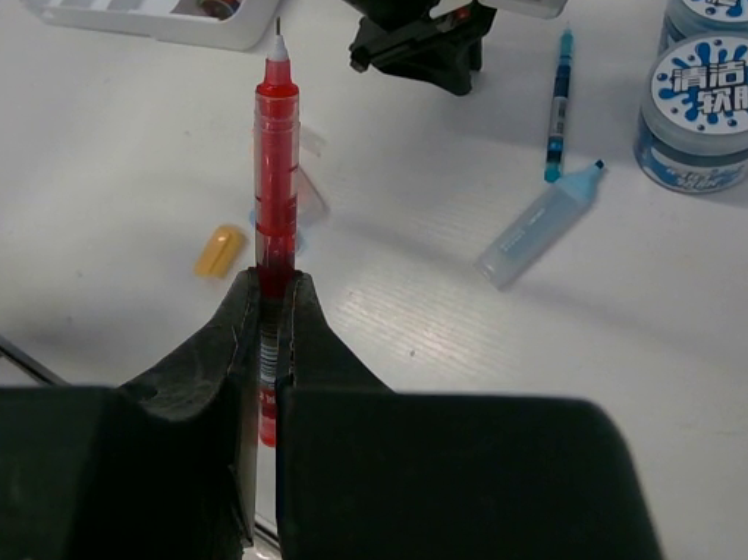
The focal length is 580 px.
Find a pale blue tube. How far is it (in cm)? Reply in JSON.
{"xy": [568, 200], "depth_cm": 35.6}
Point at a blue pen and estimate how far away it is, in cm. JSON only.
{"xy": [565, 69], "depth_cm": 38.9}
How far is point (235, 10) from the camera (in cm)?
52.1
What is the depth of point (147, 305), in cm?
47.4
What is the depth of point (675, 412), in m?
0.303
